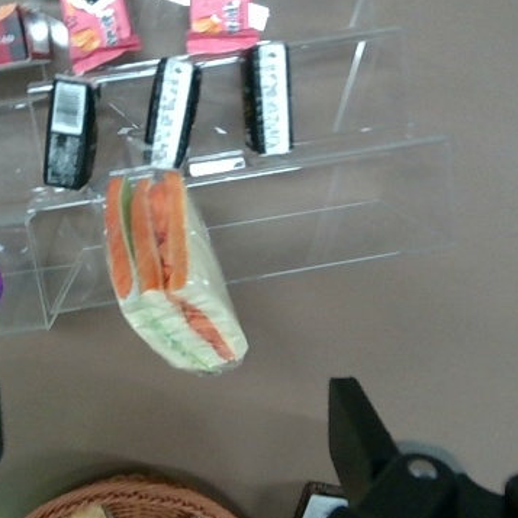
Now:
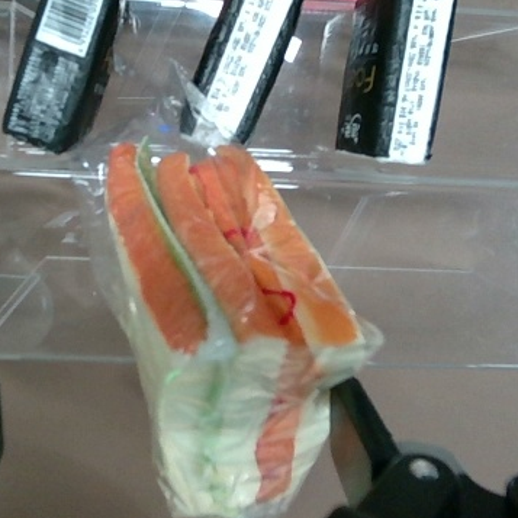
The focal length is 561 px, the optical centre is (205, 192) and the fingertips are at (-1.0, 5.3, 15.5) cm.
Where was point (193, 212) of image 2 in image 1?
[141, 223]
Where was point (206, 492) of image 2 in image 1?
[182, 356]
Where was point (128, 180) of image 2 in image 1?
[114, 205]
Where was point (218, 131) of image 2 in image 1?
[165, 158]
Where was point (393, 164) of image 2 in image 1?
[270, 156]
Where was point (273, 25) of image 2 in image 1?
[183, 93]
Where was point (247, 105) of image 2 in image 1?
[178, 141]
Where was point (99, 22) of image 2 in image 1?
[85, 113]
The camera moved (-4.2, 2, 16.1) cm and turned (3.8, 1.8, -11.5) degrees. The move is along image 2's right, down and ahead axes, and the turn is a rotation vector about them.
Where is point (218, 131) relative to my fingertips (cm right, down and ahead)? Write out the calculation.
Same point in image 1: (165, 158)
Lens distortion: small
Corrected for the turn = (165, 158) rotated by (-3.8, -1.8, 11.5) degrees = (151, 186)
Parallax in x = 151 - 218 = -67 px
Pixels from centre = 151 - 205 = -54 px
Depth = (focal length * move right - pixels from centre * move ahead) / parallax = (561 * (-4.2) - (-54) * 16.1) / (-67) = (-2356.2 - (-869.4)) / (-67) = -1486.8 / (-67) = 22.2 cm
Right of the camera = (x - centre x) * depth / focal length = (218 - 205) * 22.2 / 561 = 0.5 cm
Down from the camera = (y - centre y) * depth / focal length = (131 - 192) * 22.2 / 561 = -2.4 cm
From the fingertips = (right, down, depth) - fingertips = (0.5, -2.4, 22.2) - (-1.0, 5.3, 15.5) = (1.5, -7.7, 6.7) cm
Between the fingers? no
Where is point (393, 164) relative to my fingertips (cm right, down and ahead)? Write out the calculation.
Same point in image 1: (270, 156)
Lens distortion: small
Corrected for the turn = (270, 156) rotated by (-3.8, -1.8, 11.5) degrees = (254, 205)
Parallax in x = 254 - 393 = -139 px
Pixels from centre = 254 - 205 = 49 px
Depth = (focal length * move right - pixels from centre * move ahead) / parallax = (561 * (-4.2) - 49 * 16.1) / (-139) = (-2356.2 - 788.9) / (-139) = -3145.1 / (-139) = 22.6 cm
Right of the camera = (x - centre x) * depth / focal length = (393 - 205) * 22.6 / 561 = 7.6 cm
Down from the camera = (y - centre y) * depth / focal length = (164 - 192) * 22.6 / 561 = -1.1 cm
From the fingertips = (right, down, depth) - fingertips = (7.6, -1.1, 22.6) - (-1.0, 5.3, 15.5) = (8.6, -6.4, 7.1) cm
Between the fingers? no
